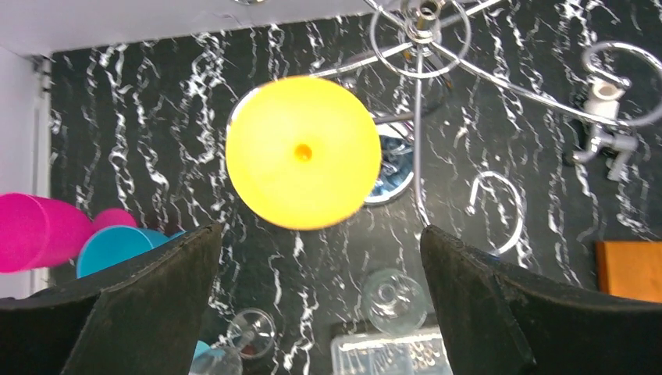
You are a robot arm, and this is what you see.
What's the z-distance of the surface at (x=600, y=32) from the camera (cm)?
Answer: 51.9 cm
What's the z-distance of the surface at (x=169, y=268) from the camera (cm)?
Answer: 10.1 cm
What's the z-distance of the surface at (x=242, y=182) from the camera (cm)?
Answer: 16.0 cm
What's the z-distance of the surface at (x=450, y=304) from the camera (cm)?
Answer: 11.6 cm
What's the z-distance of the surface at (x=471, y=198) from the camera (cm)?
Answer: 49.5 cm
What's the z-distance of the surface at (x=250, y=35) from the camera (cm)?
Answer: 54.3 cm
